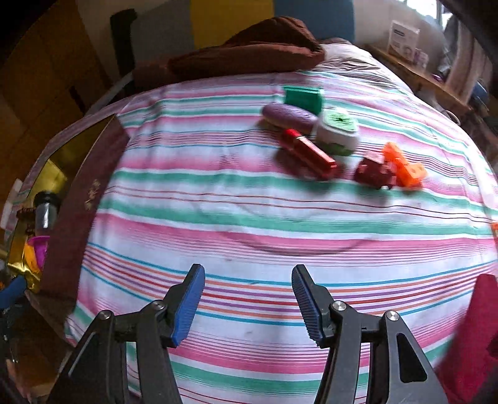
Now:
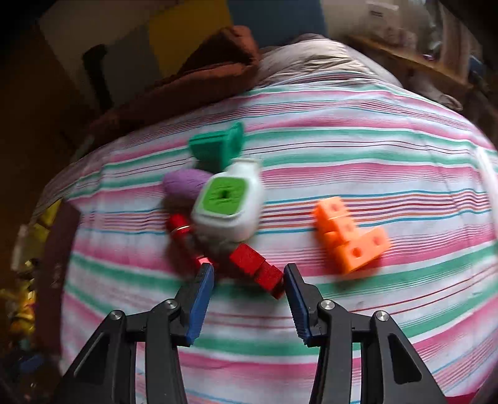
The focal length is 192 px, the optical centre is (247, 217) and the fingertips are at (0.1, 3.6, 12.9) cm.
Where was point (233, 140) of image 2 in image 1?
[321, 97]
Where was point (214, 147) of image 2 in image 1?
[309, 96]
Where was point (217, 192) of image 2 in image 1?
[334, 117]
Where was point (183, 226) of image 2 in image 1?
[303, 136]
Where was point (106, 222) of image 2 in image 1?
[178, 139]
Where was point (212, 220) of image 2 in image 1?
[339, 131]
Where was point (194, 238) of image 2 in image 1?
[315, 145]
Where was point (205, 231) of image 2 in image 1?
[329, 139]
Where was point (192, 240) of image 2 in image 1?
[315, 146]
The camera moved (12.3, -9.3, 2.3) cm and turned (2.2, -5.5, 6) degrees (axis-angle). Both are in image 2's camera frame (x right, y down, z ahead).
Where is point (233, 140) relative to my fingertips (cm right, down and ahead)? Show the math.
Same point in image 1: (321, 97)
Lens distortion: too large to triangulate
Depth by eye ≈ 19.0 cm
Right of the camera ≈ -1.5 cm
Down from the camera ≈ -8.0 cm
From the fingertips = (right, down, depth) - fingertips = (-1.5, -8.0, 19.0) - (0.1, 3.6, 12.9) = (-1.6, -11.6, 6.1) cm
Would the fingertips close on that exact spot? no
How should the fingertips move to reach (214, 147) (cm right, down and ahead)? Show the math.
Same point in image 1: (309, 96)
Lens distortion: too large to triangulate
Depth by eye ≈ 19.2 cm
Right of the camera ≈ -3.5 cm
Down from the camera ≈ -7.4 cm
From the fingertips = (right, down, depth) - fingertips = (-3.5, -7.4, 19.2) - (0.1, 3.6, 12.9) = (-3.6, -11.0, 6.3) cm
Would the fingertips close on that exact spot? no
